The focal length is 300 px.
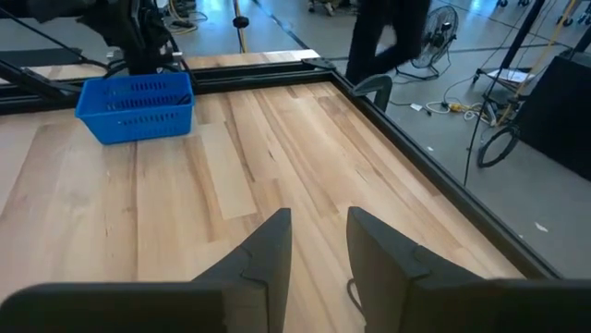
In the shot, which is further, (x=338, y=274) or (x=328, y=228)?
(x=328, y=228)

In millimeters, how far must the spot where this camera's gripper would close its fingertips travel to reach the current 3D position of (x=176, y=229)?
270

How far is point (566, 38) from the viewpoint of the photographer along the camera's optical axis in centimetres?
344.9

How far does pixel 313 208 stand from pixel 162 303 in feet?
1.128

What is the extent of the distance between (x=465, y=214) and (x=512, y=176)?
179.5cm

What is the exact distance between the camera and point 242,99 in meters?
0.563

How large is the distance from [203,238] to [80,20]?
298 mm

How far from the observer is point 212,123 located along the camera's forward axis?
497 millimetres

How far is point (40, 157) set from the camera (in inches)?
15.90

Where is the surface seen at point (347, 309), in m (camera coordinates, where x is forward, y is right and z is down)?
(0.283, 0.052, 0.133)

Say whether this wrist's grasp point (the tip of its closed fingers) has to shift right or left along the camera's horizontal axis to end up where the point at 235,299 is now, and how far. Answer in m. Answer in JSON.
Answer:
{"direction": "left", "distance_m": 0.017}

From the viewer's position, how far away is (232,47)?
2.893m

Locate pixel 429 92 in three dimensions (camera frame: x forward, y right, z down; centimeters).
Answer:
(259.6, 119.0, -66.0)

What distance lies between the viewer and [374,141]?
0.495 meters

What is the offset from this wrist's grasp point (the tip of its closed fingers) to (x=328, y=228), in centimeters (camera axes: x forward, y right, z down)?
(24.5, 3.1, 5.1)

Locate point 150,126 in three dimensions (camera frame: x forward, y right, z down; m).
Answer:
(0.428, -0.204, -0.061)

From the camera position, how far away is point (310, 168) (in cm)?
43.2

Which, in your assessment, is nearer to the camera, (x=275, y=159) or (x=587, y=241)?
(x=275, y=159)

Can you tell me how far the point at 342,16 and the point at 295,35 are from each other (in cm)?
116.9

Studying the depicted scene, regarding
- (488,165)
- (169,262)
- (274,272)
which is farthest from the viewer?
(488,165)

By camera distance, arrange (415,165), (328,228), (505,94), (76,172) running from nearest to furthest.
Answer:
(328,228) → (76,172) → (415,165) → (505,94)

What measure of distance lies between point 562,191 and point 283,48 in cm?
256.8

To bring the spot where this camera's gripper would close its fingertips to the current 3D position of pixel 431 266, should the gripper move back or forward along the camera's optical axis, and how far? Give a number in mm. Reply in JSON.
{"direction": "back", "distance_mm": 45}

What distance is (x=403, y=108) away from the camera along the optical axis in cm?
234.8

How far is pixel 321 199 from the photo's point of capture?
38.8 centimetres

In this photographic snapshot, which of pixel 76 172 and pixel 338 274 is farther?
pixel 76 172

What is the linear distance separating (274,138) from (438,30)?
2804mm
